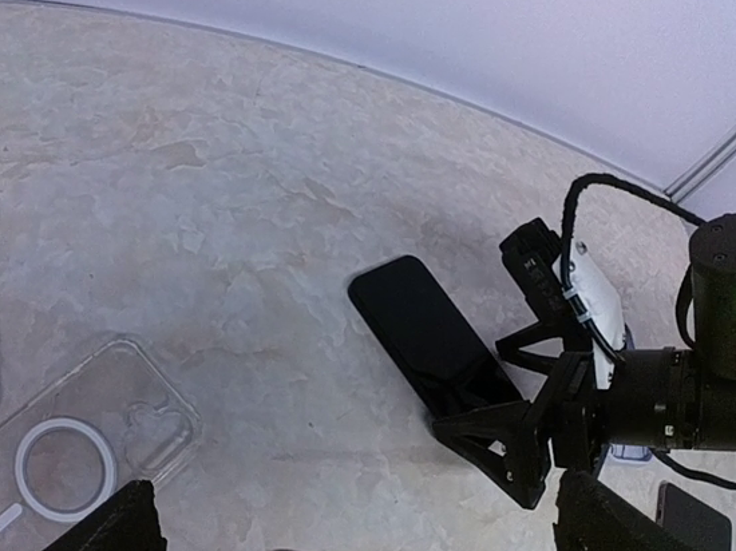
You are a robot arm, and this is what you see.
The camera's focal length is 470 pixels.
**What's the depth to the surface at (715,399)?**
0.187 m

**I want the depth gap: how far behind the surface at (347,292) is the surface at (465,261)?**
0.068 m

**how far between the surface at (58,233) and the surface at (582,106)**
0.654 m

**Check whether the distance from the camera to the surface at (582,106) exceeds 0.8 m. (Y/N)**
N

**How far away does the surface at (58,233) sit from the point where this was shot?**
0.254 m

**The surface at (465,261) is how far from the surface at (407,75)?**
0.286 m

